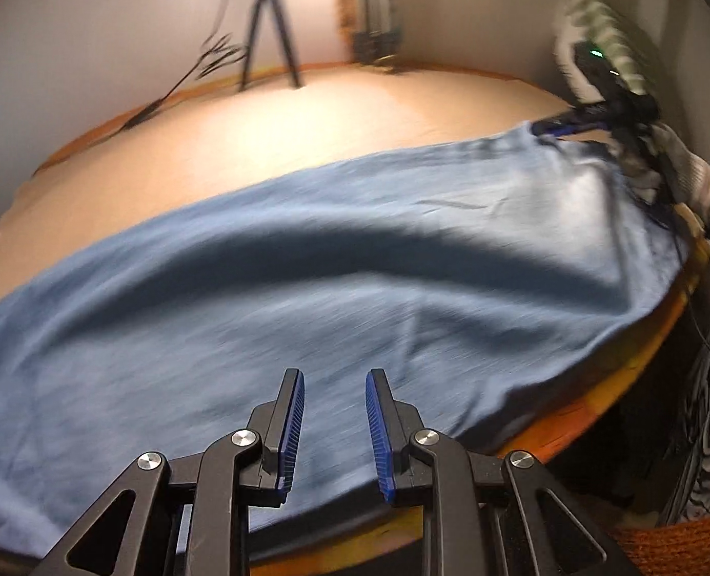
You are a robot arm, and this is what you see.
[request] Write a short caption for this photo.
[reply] Blue fabric stretched across a tan surface in front of an open black gripper.
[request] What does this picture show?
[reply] A blue cloth is spread over a tan round-edged surface, with a black gripper open above it and a second dark gripper at the cloth's far right end.
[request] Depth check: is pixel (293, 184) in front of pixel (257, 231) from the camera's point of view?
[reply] No.
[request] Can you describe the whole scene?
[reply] A large piece of blue fabric lies across a tan surface with an orange, patterned edge. Two black gripper fingers with blue pads point in from the bottom, and another dark gripper device is at the right, by the end of the fabric. Dark thin legs and a cable can be seen at the back, near a pale wall.
